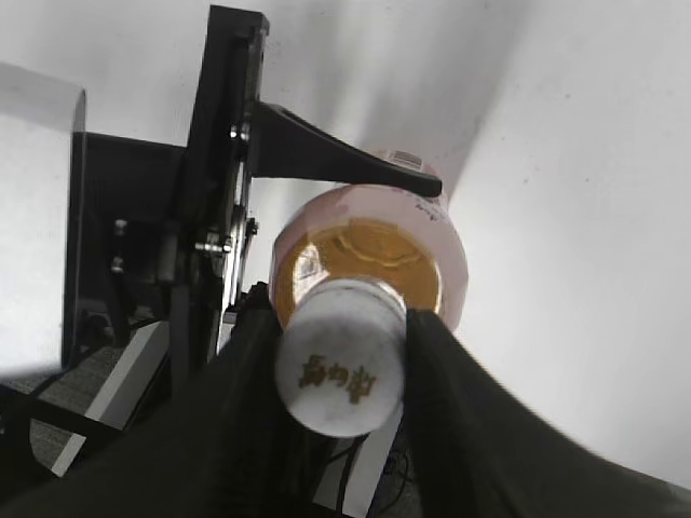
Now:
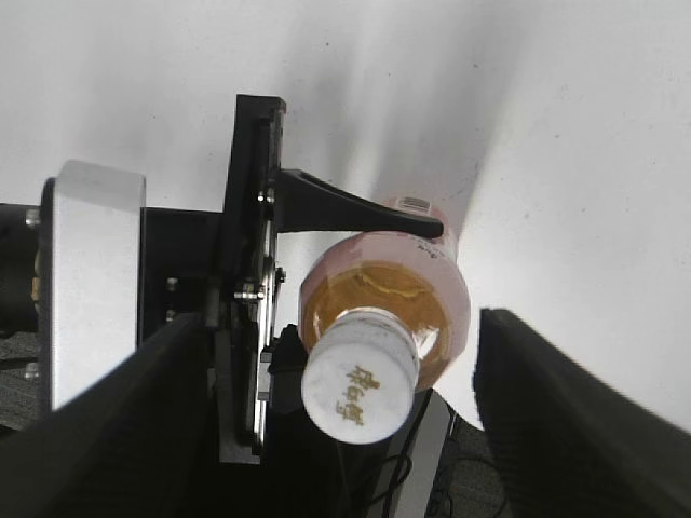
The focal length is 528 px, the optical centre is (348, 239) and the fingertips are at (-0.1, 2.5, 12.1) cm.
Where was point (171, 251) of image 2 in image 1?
[121, 188]
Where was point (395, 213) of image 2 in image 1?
[388, 165]
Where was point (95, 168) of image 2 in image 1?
[18, 72]
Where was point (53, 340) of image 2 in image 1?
out of view
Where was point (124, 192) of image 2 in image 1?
[54, 106]
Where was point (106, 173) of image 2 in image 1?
[30, 80]
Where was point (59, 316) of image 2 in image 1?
out of view
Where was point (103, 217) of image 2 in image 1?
[23, 134]
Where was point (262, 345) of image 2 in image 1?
[227, 304]
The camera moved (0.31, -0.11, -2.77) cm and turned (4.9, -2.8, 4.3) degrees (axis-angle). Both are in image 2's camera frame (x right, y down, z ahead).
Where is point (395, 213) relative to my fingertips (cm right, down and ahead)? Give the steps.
Match in image 1: (388, 165)
Lens distortion: small
With the camera's turn undone = (388, 165) rotated by (-4.9, 2.8, -4.3) degrees = (410, 207)
Shift in x = 410 − 395 = 15 px
Pixels from centre = 410 − 348 = 62 px
Depth = (focal length × move right − pixels from centre × move ahead) / shift = (528 × 0.31 − 62 × (-2.77)) / 15 = (163.68 − (-171.74)) / 15 = 335.42 / 15 = 22.4 cm
Right of the camera = (x − centre x) × depth / focal length = (395 − 348) × 22.4 / 528 = 2.0 cm
Down from the camera = (y − centre y) × depth / focal length = (213 − 239) × 22.4 / 528 = -1.1 cm
Offset = (right, down, depth) − fingertips = (2.0, -1.1, 22.4) − (-0.1, 2.5, 12.1) = (2.1, -3.6, 10.3) cm
Between the fingers? no
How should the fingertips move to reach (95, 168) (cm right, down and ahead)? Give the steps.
Match in image 1: (18, 72)
Lens distortion: small
With the camera's turn undone = (18, 72) rotated by (-4.9, 2.8, -4.3) degrees = (50, 147)
Shift in x = 50 − 95 = -45 px
Pixels from centre = 50 − 348 = -298 px
Depth = (focal length × move right − pixels from centre × move ahead) / shift = (528 × 0.31 − (-298) × (-2.77)) / (-45) = (163.68 − 825.46) / (-45) = -661.78 / (-45) = 14.7 cm
Right of the camera = (x − centre x) × depth / focal length = (95 − 348) × 14.7 / 528 = -7.0 cm
Down from the camera = (y − centre y) × depth / focal length = (168 − 239) × 14.7 / 528 = -2.0 cm
Offset = (right, down, depth) − fingertips = (-7.0, -2.0, 14.7) − (-0.1, 2.5, 12.1) = (-6.9, -4.5, 2.6) cm
Between the fingers? no
